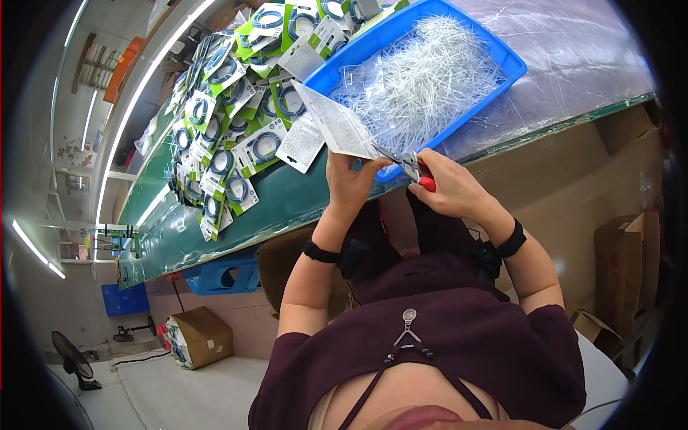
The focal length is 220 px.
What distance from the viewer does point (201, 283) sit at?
1.000 m

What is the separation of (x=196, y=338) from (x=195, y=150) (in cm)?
154.8

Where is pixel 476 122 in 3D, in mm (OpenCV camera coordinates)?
(281, -185, 372)

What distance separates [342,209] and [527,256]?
28.7 cm

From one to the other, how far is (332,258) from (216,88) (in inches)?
19.42

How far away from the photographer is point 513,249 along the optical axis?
9.49 inches

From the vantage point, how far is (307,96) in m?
0.210

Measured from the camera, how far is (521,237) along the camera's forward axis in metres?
0.230

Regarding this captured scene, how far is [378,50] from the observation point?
0.421 meters

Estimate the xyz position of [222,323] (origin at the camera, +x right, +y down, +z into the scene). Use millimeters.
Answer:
(-1066, 1008, 1548)

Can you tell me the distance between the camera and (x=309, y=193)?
51.8 centimetres

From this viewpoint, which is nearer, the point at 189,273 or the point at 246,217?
the point at 246,217

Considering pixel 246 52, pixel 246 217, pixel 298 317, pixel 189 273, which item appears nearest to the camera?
pixel 298 317

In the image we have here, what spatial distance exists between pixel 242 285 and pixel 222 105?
1.142 metres

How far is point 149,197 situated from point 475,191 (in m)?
1.730

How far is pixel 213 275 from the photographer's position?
1051mm

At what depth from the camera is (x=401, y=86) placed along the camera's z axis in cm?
37.9

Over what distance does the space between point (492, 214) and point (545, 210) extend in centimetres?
106.6

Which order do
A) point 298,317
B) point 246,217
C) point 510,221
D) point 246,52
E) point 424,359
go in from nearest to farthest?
point 424,359 → point 510,221 → point 298,317 → point 246,52 → point 246,217

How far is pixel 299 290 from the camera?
0.359 metres

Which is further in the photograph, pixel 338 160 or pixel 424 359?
pixel 338 160

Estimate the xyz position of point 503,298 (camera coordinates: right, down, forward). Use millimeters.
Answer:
(335, 184, 338)
